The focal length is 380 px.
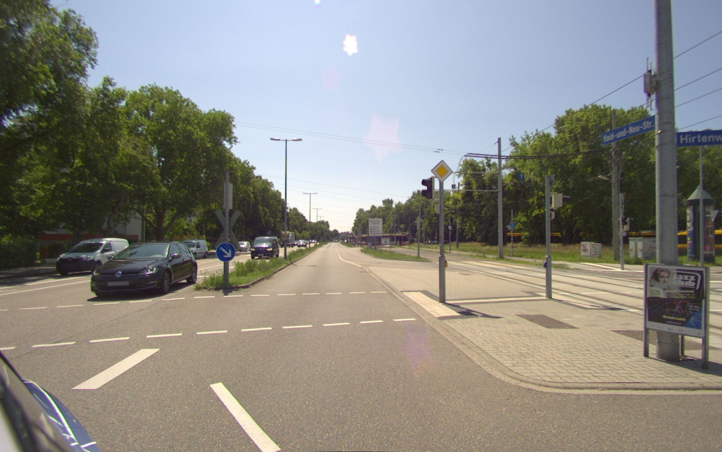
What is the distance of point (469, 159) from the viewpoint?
52.4m

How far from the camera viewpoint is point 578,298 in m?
11.0

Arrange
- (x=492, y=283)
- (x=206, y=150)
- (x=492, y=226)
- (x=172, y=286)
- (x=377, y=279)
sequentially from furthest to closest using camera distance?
(x=492, y=226) → (x=206, y=150) → (x=377, y=279) → (x=492, y=283) → (x=172, y=286)

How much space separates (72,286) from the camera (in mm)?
12754

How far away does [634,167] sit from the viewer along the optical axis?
42008 mm

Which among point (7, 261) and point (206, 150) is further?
point (206, 150)

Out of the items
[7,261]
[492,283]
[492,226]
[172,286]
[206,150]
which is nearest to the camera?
[172,286]

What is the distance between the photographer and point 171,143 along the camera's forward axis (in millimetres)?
38937

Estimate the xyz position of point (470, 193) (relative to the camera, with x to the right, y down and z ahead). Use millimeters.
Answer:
(17616, -4588, 57643)

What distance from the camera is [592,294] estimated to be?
1177cm

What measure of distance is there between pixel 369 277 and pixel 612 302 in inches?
341

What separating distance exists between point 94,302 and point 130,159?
26.4 meters

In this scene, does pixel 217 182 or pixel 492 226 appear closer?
pixel 217 182

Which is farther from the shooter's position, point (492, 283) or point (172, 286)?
point (492, 283)

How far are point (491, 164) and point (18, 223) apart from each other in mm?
53878

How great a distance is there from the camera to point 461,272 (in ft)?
64.5

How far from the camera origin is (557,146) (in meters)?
49.7

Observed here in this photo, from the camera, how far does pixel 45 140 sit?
72.2 feet

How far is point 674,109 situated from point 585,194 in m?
48.8

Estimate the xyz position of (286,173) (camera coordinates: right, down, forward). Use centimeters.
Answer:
(-506, -366, 2744)

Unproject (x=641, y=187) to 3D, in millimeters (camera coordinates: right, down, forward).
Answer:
(32268, -4041, 42275)

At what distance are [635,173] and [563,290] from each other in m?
41.4

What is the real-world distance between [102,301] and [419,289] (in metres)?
8.65
